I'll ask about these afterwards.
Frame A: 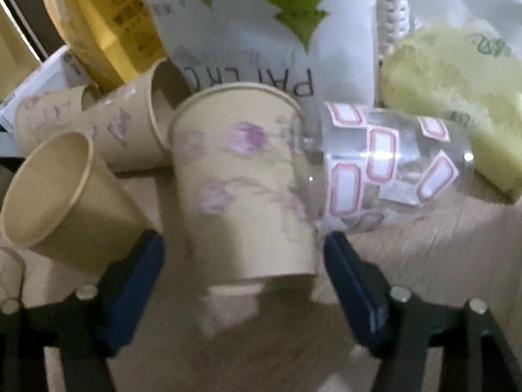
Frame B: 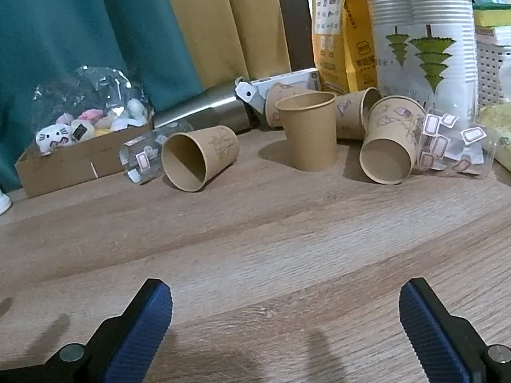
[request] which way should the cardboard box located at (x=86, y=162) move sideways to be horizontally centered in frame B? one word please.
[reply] Right.
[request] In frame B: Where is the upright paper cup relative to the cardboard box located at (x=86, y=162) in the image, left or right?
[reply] Right.
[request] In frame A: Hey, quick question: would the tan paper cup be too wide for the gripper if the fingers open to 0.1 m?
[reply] No.
